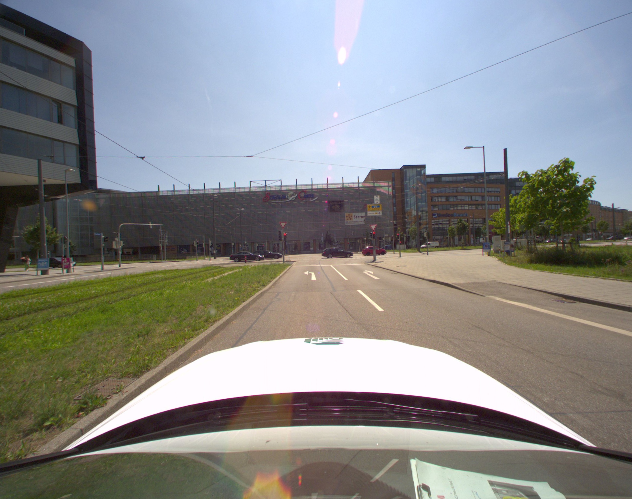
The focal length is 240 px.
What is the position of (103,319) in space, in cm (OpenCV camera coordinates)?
(-459, 149, 499)

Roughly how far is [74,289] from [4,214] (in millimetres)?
23934

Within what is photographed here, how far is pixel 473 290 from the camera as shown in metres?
8.06

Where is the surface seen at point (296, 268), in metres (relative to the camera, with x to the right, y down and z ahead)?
(-1.92, 1.61, 18.93)

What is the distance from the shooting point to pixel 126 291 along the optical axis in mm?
9124

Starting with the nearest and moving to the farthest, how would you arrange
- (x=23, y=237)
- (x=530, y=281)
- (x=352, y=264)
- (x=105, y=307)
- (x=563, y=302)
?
(x=105, y=307) < (x=563, y=302) < (x=530, y=281) < (x=352, y=264) < (x=23, y=237)

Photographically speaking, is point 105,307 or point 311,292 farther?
point 311,292

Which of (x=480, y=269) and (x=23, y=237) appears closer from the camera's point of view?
(x=480, y=269)

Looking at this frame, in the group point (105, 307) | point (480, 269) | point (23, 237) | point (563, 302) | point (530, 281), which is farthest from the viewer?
point (23, 237)

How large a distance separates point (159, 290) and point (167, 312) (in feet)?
10.3

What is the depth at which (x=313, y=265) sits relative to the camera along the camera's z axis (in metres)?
21.5

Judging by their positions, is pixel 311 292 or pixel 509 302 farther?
pixel 311 292

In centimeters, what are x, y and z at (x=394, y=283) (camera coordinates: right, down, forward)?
(313, 150, 1001)

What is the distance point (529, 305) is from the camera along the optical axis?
5963 mm

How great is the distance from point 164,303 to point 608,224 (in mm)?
93142

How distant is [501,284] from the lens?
871cm

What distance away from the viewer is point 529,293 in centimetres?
736

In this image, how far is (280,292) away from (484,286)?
7.38m

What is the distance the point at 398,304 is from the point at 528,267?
9.57 metres

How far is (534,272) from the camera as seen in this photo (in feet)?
34.4

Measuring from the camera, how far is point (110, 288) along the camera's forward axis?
9.48 m

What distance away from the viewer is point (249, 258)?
3206 centimetres

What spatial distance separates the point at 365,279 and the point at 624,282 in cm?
845
